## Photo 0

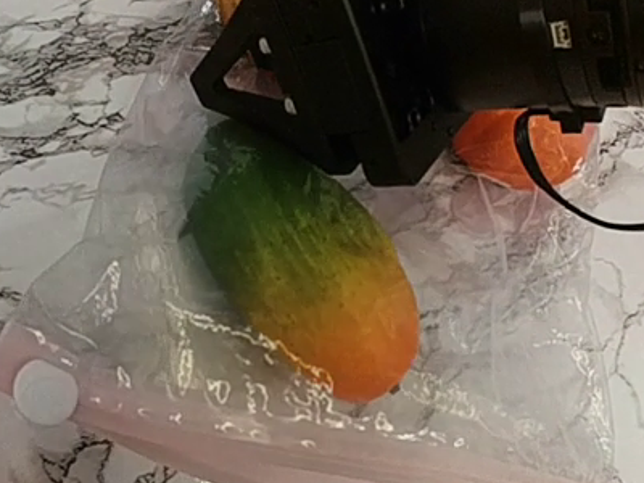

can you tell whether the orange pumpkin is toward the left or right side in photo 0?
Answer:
Right.
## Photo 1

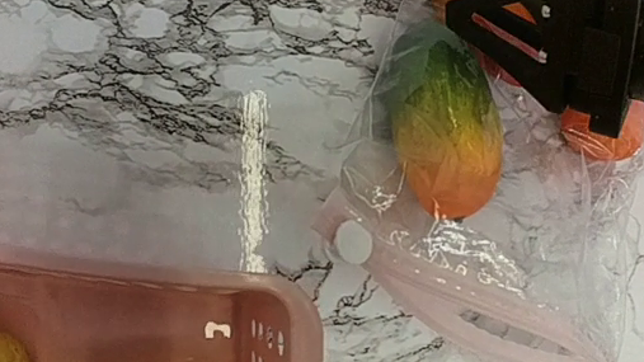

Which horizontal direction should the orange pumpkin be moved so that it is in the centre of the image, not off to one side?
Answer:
Left.
